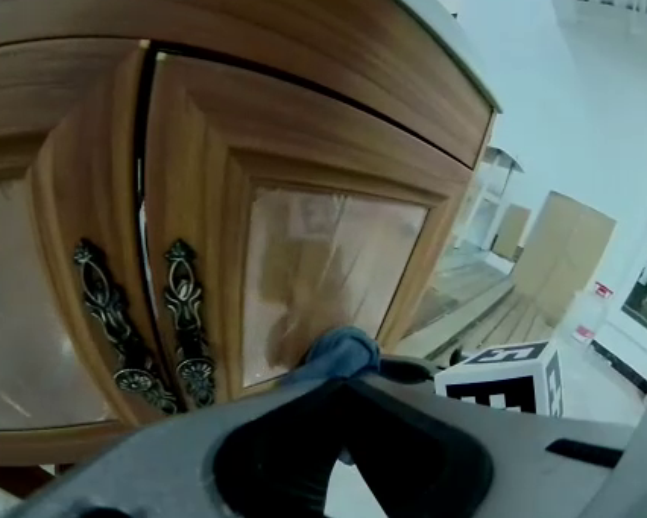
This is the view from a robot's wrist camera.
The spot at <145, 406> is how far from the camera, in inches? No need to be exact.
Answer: Around 5 in
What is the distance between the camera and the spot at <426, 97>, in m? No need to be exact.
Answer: Around 0.14 m
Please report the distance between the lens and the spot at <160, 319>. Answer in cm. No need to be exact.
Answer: Around 11 cm
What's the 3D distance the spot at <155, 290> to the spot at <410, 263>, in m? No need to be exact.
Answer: Around 0.22 m
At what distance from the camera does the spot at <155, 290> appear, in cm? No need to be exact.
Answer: Around 10 cm
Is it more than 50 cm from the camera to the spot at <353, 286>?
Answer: No
